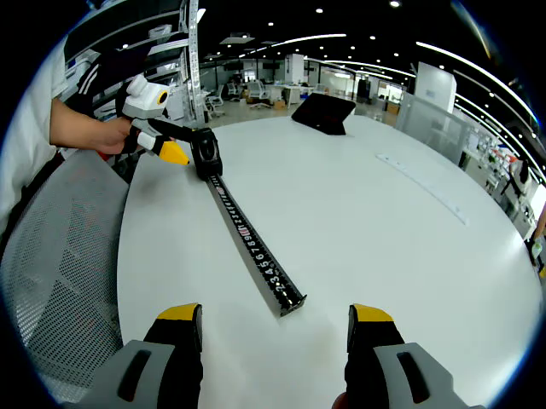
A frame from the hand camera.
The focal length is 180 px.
<question>closest to cam between point (397, 197) and point (408, 335)? Use a full sentence.</question>
<answer>Of point (397, 197) and point (408, 335), the camera is closer to point (408, 335).</answer>
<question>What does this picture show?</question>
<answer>A wide-angle view of a white table in an office, with an extended tape measure on it, a hand-held gripper at the left and another gripper's jaws in the foreground.</answer>
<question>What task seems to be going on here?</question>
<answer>Someone seems to be using grippers to pull out or handle a tape measure.</answer>
<question>Is point (196, 346) out past 0.04 meters from the camera?</question>
<answer>yes</answer>
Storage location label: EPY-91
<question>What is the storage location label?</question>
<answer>EPY-91</answer>
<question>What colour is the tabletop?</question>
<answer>The tabletop is white.</answer>
<question>Estimate the camera's range to the point seen at (250, 248). Use a full sentence.</question>
<answer>The point seen at (250, 248) has a depth from the camera of 0.187 meters.</answer>
<question>Judging from the image, how far is point (408, 335) from point (252, 221)? Tell me briefly.</question>
<answer>The Euclidean distance from point (408, 335) to point (252, 221) measures 0.233 meters.</answer>
